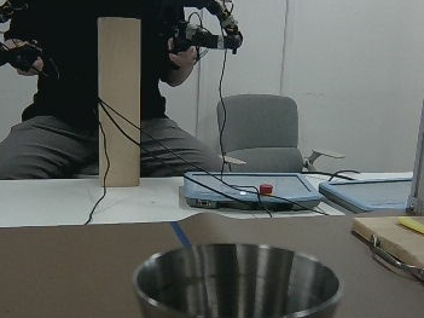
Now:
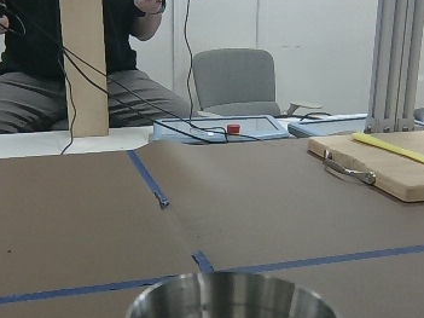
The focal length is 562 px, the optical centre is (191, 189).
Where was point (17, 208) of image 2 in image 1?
[70, 292]
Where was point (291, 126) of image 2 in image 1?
[322, 186]
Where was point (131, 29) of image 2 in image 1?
[161, 76]
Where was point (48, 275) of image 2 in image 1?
out of view
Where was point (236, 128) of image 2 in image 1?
[268, 189]
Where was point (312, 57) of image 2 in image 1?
[335, 105]
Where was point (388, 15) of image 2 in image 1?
out of view
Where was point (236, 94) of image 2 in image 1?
[258, 140]
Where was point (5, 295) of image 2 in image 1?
out of view
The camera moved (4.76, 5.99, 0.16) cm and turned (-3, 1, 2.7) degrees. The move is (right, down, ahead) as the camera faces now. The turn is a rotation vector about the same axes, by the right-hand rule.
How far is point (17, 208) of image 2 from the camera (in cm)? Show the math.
Match in image 1: (70, 292)
Lens distortion: small
Without the rotation = (70, 292) rotated by (3, -1, -2.7) degrees = (65, 268)
Disparity in y = 268 - 208 = 60 px
Pixels from centre = 268 - 189 = 79 px
Depth = (focal length × move down - pixels from centre × move ahead) / disparity = (562 × 5.99 - 79 × 0.16) / 60 = (3366.38 - 12.64) / 60 = 3353.74 / 60 = 55.9 cm
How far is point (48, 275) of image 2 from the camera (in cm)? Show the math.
Match in image 1: out of view, so can't triangulate
Estimated depth ≈ 41.2 cm
